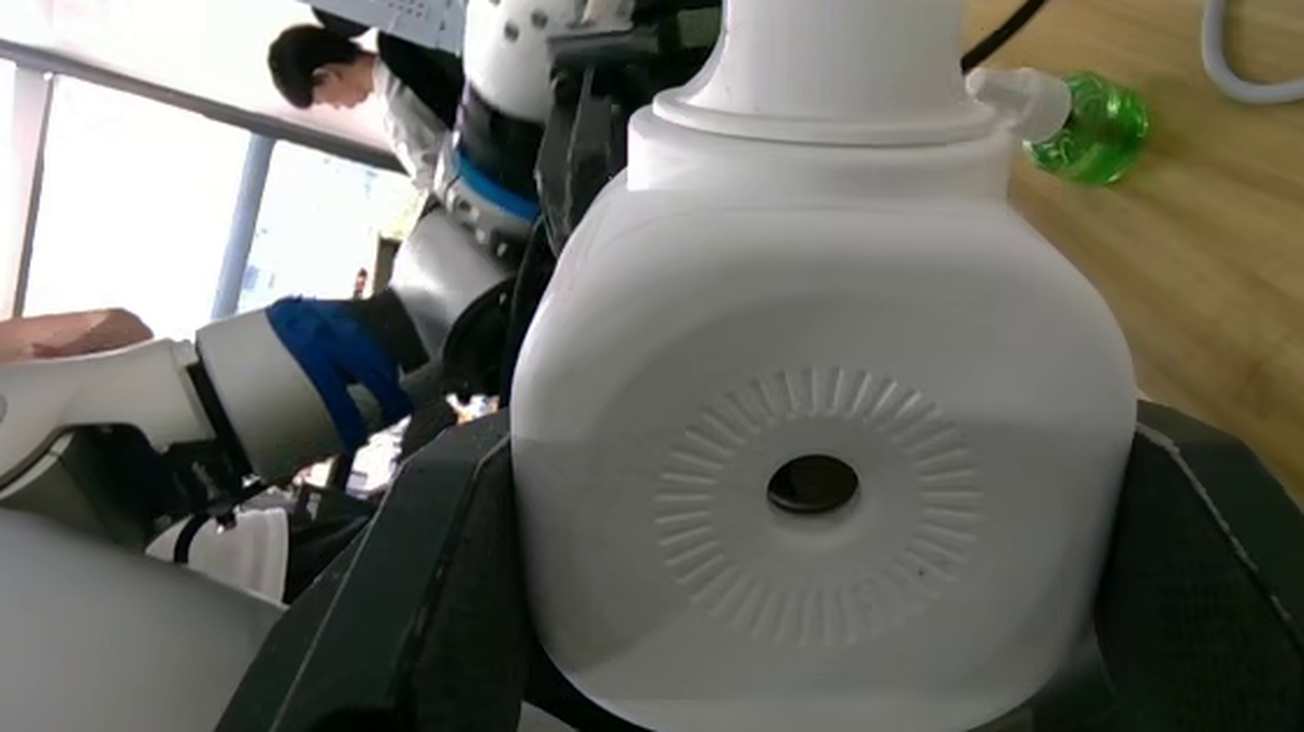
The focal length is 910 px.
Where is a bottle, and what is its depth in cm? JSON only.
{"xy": [1082, 124], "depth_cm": 36.9}
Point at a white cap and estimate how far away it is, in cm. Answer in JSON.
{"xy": [1030, 96], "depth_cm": 35.9}
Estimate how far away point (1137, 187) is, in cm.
37.6
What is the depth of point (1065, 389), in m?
0.077
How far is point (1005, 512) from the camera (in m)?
0.082
